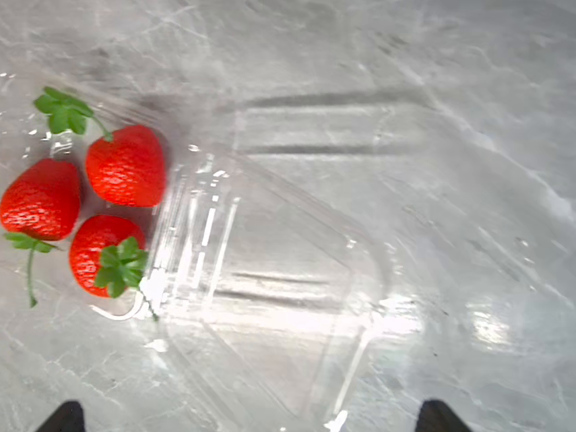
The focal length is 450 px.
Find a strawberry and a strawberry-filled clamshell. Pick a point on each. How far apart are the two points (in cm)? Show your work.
Strawberry: at (43, 198), depth ≈ 23.3 cm
Strawberry-filled clamshell: at (232, 282), depth ≈ 24.5 cm
Offset across the image ≈ 10.5 cm
Depth offset = 24.5 − 23.3 = 1.2 cm
Total distance = √(offset across the image² + depth offset²) = √(10.5² + 1.2²) = 10.6 cm
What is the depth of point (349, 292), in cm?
23.0
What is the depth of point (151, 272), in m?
0.257
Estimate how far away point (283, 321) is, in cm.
24.1
